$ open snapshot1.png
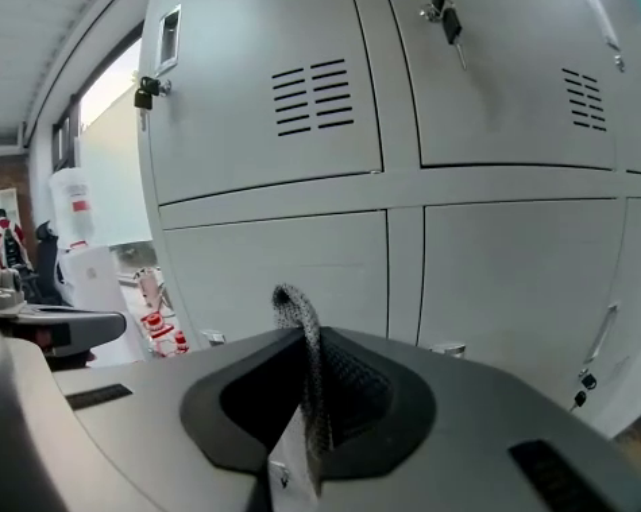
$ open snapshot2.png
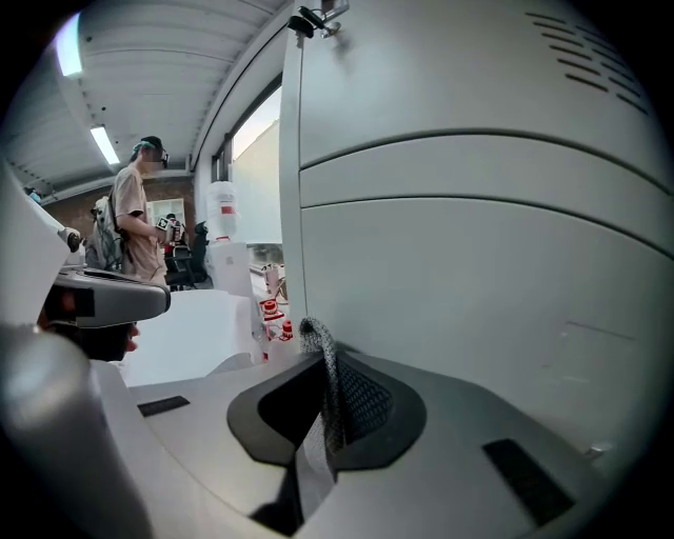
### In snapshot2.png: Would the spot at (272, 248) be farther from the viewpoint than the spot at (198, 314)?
yes

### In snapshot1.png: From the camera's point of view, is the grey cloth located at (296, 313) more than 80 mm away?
yes

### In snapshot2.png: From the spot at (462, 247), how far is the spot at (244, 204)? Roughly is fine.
Measured point to point, the spot at (462, 247) and the spot at (244, 204) are 2419 mm apart.

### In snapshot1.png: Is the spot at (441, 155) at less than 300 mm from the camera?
yes

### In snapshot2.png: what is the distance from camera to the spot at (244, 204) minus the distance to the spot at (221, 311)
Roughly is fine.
Depth-wise, the spot at (244, 204) exceeds the spot at (221, 311) by 1497 mm.

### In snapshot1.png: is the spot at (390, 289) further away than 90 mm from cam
yes

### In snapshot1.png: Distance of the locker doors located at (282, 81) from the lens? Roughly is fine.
The camera sees the locker doors located at (282, 81) at a depth of 137 mm.

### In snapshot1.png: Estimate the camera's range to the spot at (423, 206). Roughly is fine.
The scene depth at the spot at (423, 206) is 151 mm.

